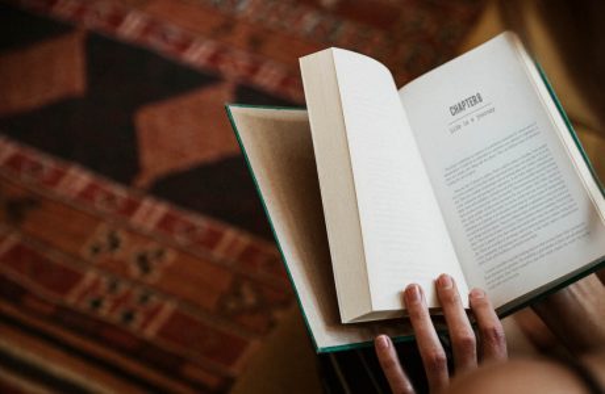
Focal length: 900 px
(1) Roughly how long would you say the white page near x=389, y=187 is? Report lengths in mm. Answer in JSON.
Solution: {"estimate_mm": 200}
